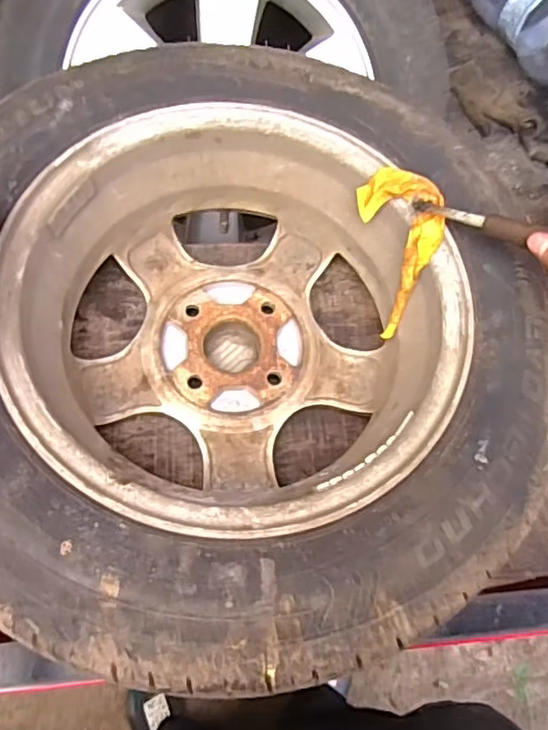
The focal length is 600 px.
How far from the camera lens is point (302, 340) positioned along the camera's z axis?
0.57 metres

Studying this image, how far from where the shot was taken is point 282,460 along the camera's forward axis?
22.15 inches

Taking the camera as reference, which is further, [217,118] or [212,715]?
[212,715]

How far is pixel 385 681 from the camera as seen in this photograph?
1.28 metres

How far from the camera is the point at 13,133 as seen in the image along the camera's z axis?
46.0 cm

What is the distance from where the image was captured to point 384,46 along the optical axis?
0.67 metres

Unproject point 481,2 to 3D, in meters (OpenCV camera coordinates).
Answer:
(0.427, -0.748, 1.190)

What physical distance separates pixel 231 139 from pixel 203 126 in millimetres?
27

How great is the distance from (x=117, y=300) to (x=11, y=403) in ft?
0.72

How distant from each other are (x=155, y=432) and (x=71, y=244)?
18.2 cm

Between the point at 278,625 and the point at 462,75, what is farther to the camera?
the point at 462,75

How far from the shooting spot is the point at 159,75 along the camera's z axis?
50.4 centimetres

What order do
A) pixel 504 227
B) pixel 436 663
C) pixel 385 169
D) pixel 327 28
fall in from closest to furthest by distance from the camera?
1. pixel 504 227
2. pixel 385 169
3. pixel 327 28
4. pixel 436 663

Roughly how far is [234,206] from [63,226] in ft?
0.58

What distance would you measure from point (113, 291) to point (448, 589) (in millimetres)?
406

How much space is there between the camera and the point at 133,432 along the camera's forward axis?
1.814 ft

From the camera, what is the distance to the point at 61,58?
0.68 meters

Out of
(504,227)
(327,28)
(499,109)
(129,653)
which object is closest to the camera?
(129,653)

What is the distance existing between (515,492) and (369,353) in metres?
0.21

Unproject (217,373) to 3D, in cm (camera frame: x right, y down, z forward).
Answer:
(-5.1, 0.7, 54.3)

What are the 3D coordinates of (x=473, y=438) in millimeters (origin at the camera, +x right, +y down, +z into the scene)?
(137, 50, 419)

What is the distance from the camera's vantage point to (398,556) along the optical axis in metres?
0.38

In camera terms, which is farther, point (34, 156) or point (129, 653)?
point (34, 156)
